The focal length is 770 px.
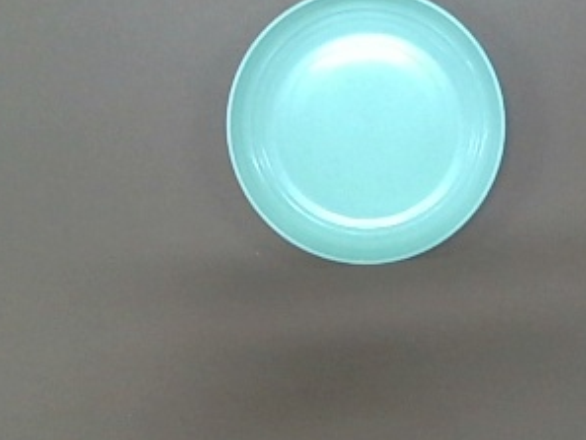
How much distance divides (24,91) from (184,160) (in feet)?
0.425

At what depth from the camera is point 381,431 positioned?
23.69 inches

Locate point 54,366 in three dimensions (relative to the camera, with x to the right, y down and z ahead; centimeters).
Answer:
(-18.6, 11.4, 62.2)

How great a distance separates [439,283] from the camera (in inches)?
22.65

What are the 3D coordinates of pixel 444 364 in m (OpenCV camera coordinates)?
(0.117, 0.110, 0.586)

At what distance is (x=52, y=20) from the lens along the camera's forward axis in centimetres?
57.2

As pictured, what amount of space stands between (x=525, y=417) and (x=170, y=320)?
28.5 cm

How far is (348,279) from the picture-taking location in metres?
0.583

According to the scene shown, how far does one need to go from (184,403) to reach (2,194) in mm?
213

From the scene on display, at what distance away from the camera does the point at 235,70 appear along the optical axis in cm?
56.4

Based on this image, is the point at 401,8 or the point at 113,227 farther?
the point at 113,227

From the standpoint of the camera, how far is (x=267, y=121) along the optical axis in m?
0.558

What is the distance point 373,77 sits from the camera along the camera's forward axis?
54.7 cm

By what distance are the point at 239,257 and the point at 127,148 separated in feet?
0.384

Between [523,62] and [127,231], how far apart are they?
1.057ft

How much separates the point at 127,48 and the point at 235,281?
19.1 centimetres

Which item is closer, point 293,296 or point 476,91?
point 476,91

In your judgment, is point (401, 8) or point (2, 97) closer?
point (401, 8)

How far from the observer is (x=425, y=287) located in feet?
1.893

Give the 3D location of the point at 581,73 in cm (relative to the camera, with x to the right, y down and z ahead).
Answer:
(20.9, -10.6, 53.6)

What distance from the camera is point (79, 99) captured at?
58.0 cm
